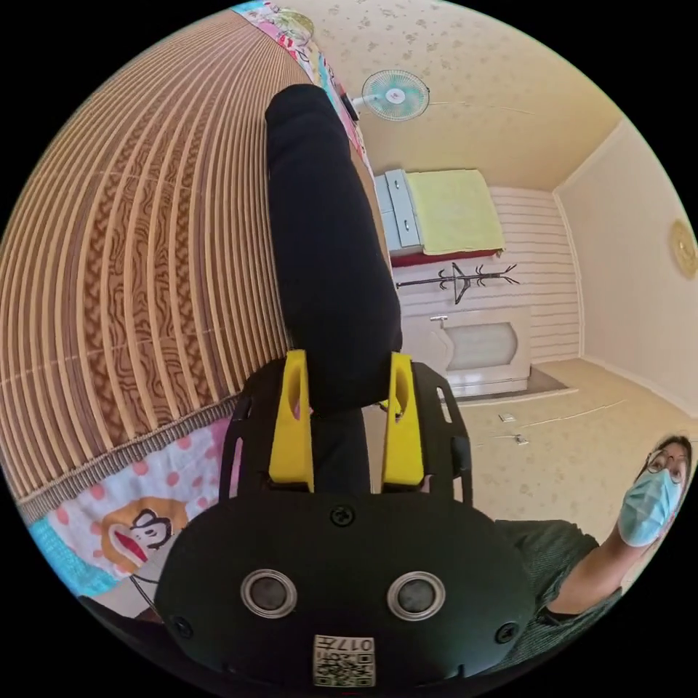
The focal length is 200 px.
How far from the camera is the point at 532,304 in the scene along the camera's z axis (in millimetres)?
2203

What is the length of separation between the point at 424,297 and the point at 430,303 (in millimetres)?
106

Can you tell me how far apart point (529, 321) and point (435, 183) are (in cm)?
225.9

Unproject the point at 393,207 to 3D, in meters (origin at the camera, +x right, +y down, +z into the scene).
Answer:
(0.474, -1.695, 1.965)

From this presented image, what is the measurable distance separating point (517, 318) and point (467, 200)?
67.79 inches

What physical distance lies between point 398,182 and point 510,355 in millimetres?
2741

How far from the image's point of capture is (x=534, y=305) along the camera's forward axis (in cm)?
220.1

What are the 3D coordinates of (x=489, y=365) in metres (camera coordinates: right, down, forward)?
(1.993, 0.139, 2.591)

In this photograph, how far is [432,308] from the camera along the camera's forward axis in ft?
8.70

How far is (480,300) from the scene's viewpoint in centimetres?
242.9

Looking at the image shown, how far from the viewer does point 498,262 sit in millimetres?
2231

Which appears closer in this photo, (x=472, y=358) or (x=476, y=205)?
(x=476, y=205)

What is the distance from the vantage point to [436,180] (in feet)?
6.11

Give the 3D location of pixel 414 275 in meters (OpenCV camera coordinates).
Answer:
(0.831, -1.073, 2.571)

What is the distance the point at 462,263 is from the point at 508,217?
114.5cm

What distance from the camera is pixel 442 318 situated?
264.5 cm

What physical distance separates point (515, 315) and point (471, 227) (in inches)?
53.96

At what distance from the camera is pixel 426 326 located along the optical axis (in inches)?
107.68

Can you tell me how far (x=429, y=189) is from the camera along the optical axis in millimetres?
1914
